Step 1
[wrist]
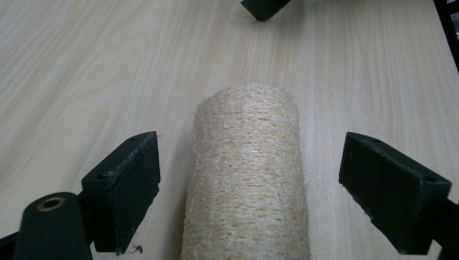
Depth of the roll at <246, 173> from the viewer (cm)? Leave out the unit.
7.9
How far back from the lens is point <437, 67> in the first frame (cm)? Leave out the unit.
17.2
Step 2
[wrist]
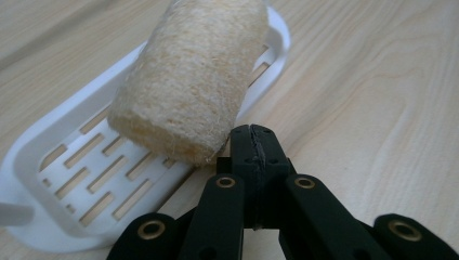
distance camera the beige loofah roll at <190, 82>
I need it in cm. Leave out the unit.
8.6
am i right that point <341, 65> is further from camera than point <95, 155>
Yes.
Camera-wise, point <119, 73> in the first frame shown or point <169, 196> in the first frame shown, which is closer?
point <169, 196> in the first frame shown
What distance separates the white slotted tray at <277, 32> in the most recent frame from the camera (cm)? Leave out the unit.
13.8
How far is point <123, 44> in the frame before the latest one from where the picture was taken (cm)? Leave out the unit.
16.8
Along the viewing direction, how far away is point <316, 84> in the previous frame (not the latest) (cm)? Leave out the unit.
15.9
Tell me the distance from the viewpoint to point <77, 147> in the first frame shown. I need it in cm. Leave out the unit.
13.1
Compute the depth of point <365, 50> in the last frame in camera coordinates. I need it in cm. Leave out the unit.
15.7
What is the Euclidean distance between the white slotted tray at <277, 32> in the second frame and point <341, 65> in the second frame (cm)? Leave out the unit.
4.8
